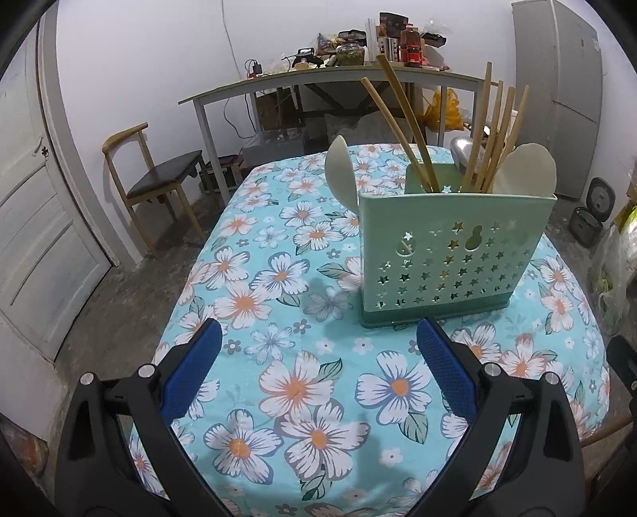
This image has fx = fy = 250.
**Question:** Distance of the surface at [169, 149] relative to the surface at [516, 348], in cm? Digits only.
**Answer:** 176.8

**Question:** From the camera, how far is the surface at [408, 177], in cm? Digits only.
**Answer:** 20.2

**Question:** Say whether the surface at [490, 170] is located less than 40 cm from the camera that shot this. Write 1 for yes and 0 for no.
**Answer:** 1

**Question:** Camera-to-surface at [512, 257] range, in cm? Digits only.
**Answer:** 17.7

